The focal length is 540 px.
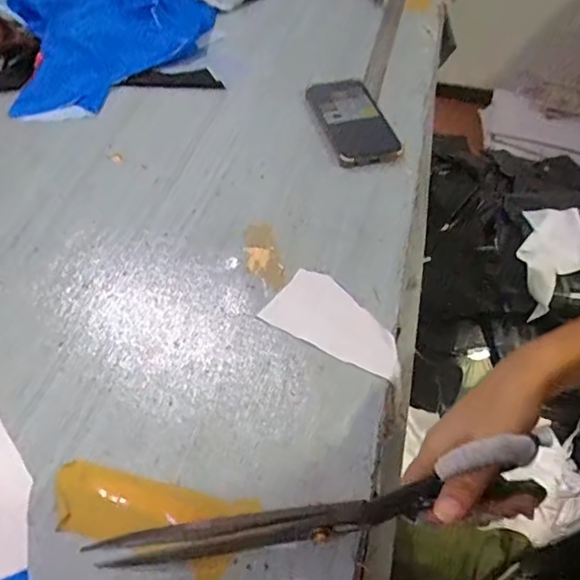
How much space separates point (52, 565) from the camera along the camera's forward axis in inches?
13.79

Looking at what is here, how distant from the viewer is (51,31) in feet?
2.492

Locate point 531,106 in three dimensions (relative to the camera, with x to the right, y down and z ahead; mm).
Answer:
(732, -557, 1626)

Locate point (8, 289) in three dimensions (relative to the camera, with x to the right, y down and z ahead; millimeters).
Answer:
(-260, 0, 494)

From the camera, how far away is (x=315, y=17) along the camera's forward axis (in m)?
0.991

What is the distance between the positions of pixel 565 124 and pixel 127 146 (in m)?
1.331

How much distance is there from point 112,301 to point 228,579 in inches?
10.18

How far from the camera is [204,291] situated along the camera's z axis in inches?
20.12

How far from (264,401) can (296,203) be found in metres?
0.241

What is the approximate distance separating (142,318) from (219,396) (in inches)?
4.23

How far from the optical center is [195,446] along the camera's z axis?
1.349ft

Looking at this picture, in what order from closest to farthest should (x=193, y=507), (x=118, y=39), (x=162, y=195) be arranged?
(x=193, y=507), (x=162, y=195), (x=118, y=39)

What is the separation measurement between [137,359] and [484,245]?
2.478 ft

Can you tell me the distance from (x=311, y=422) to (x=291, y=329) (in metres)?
0.092

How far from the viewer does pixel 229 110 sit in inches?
27.74

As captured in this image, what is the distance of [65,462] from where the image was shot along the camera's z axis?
1.298 feet

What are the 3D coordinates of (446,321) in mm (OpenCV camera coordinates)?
(296, 59, 1012)

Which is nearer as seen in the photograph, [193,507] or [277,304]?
[193,507]

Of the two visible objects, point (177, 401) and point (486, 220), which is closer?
point (177, 401)

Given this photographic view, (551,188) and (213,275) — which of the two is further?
(551,188)

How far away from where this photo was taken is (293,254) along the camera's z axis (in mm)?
537

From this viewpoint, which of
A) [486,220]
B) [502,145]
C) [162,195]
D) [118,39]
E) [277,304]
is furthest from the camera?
[502,145]

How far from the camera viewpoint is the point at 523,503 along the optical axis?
357mm
